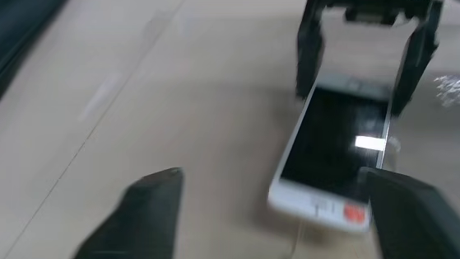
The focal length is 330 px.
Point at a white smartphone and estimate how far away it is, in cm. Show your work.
Location: (338, 137)
Edge pixels: (291, 138), (381, 163)
Span in pixels = √((381 − 291)² + (163 − 138)²) = 93 px
Actual span ≈ 5.6 cm
Distance from the camera = focal length × actual span ÷ span in pixels = 330 × 5.6 ÷ 93 = 19.9 cm
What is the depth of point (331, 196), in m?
0.178
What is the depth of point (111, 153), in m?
0.252
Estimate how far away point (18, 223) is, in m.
0.215
